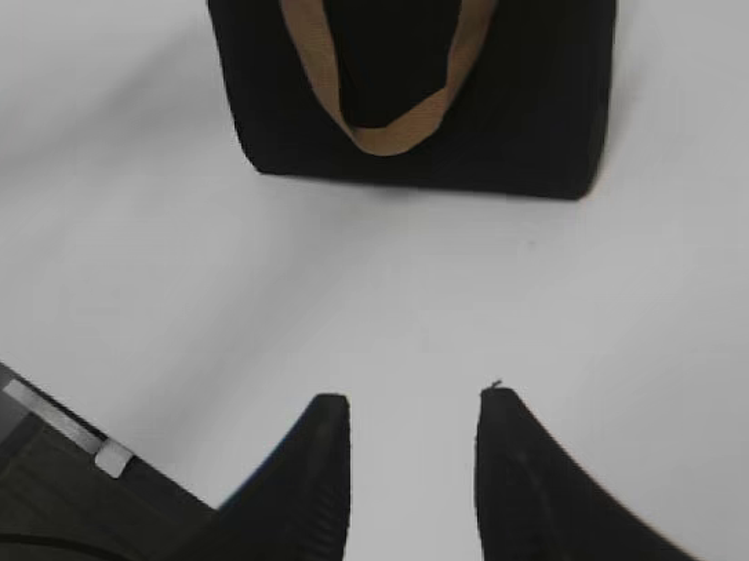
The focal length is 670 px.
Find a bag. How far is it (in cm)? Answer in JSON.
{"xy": [528, 98], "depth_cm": 40.4}
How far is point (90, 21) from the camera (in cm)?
63.3
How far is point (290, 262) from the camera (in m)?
0.456
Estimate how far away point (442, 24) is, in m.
0.376
